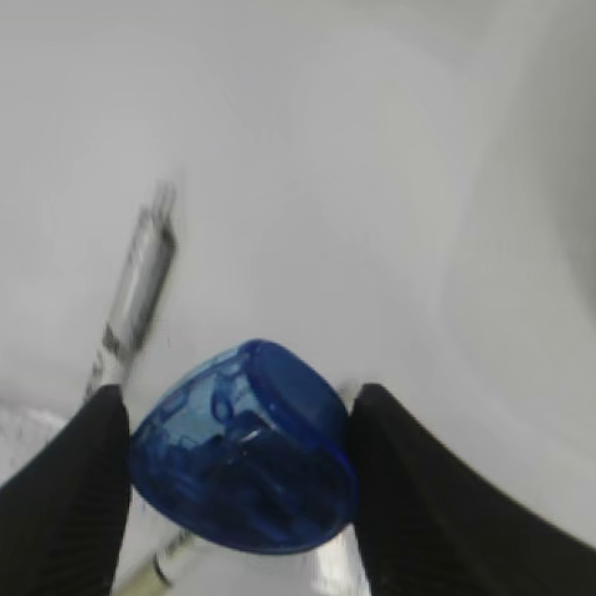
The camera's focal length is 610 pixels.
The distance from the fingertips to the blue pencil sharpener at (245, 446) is 2 centimeters.
